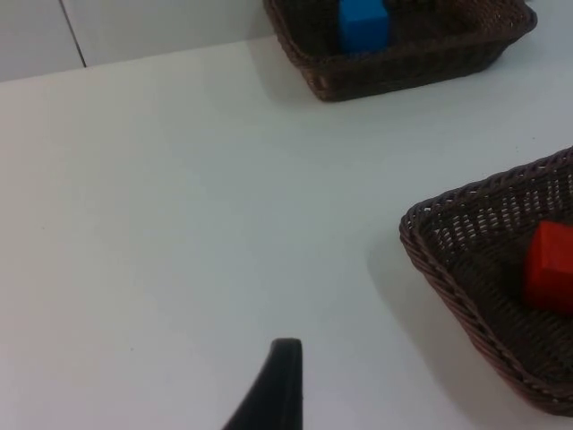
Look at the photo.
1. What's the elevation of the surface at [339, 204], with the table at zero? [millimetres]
0 millimeters
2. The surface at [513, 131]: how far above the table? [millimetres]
0 millimeters
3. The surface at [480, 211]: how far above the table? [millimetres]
43 millimeters
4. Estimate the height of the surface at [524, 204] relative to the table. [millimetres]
34 millimeters
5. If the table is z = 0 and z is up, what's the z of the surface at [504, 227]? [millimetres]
20 millimeters
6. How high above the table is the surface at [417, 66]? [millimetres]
39 millimeters
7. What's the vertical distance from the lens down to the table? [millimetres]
403 millimeters
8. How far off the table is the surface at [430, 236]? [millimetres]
44 millimeters
